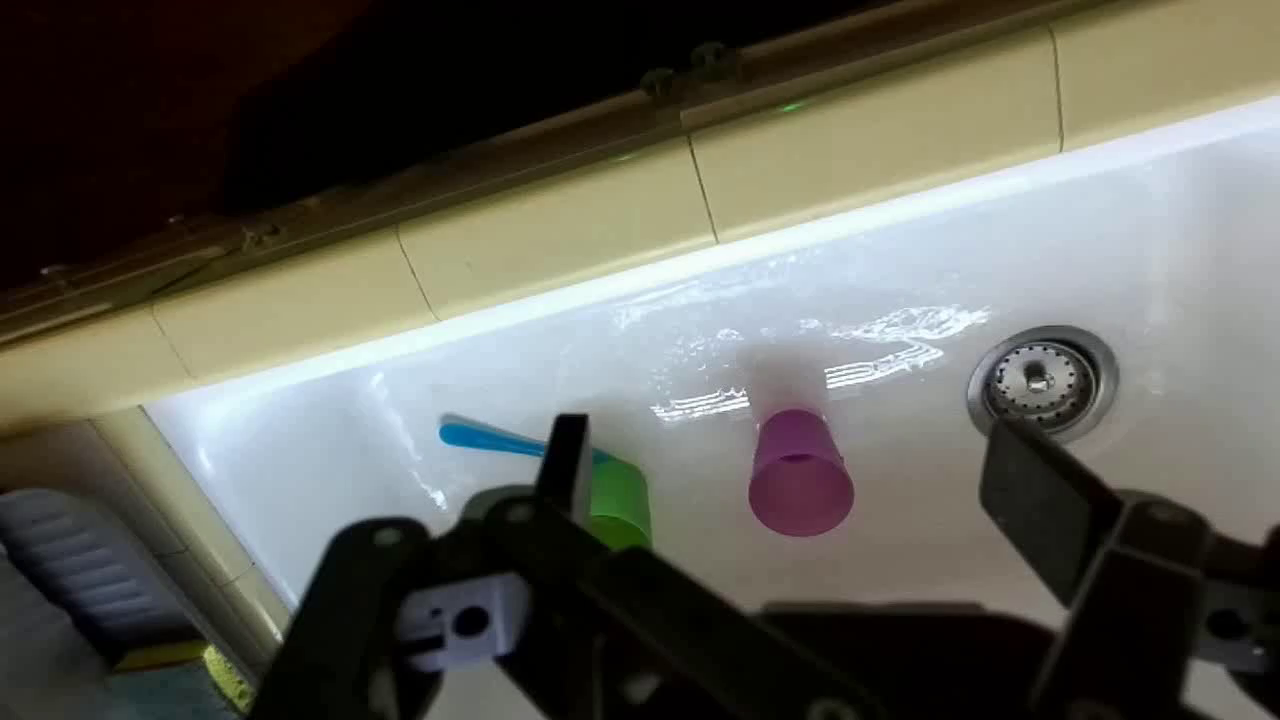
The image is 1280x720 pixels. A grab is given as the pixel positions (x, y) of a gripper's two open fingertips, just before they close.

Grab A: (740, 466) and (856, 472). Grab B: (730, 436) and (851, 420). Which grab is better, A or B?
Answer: A

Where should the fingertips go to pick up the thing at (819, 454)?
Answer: [[739, 478], [856, 462]]

